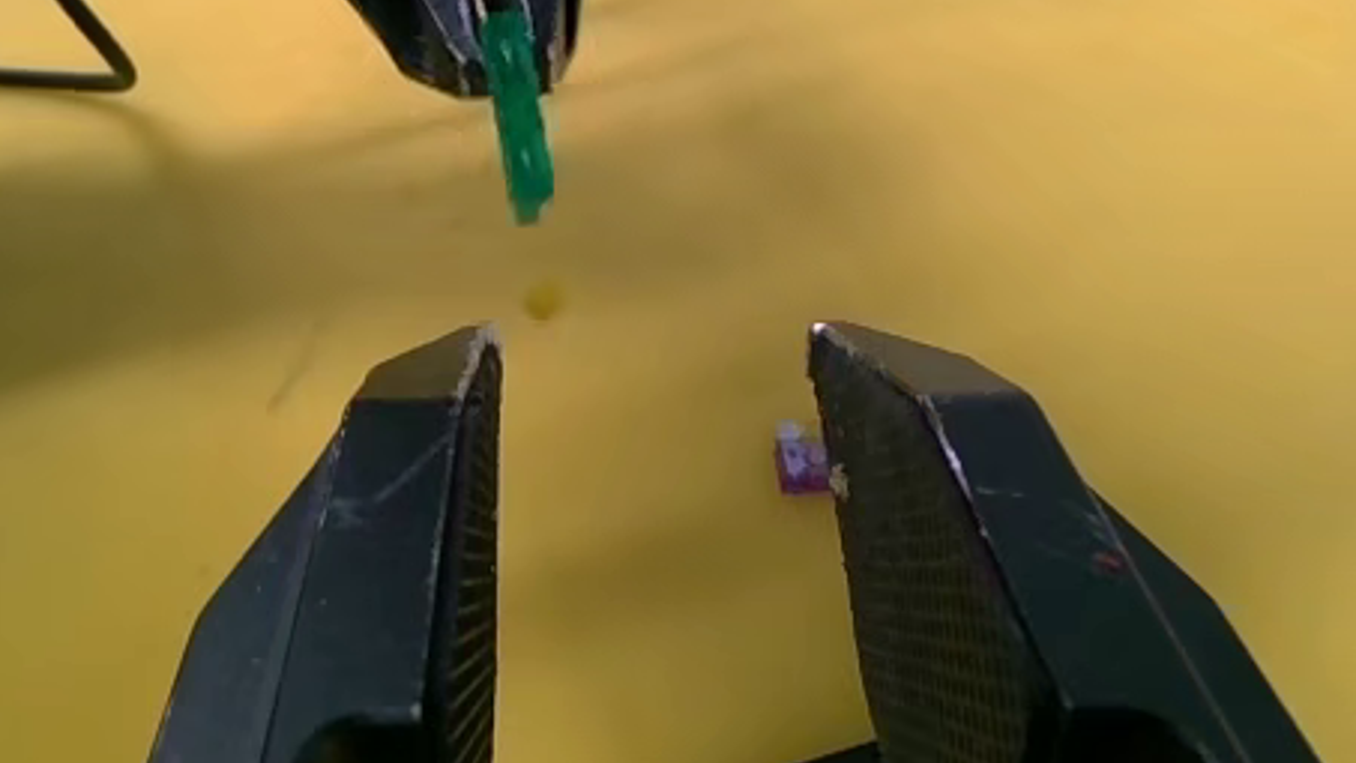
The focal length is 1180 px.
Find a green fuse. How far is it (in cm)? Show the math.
Location: (504, 34)
Edges: (502, 13), (536, 220)
Apparent size = √((536 − 502)² + (220 − 13)²) = 210 px
Actual size ≈ 2.0 cm
Depth = focal length × actual size / apparent size = 1180 × 2.0 / 210 = 11.2 cm
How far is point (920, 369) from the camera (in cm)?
8.4
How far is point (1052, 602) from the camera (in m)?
0.064
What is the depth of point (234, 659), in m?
0.063
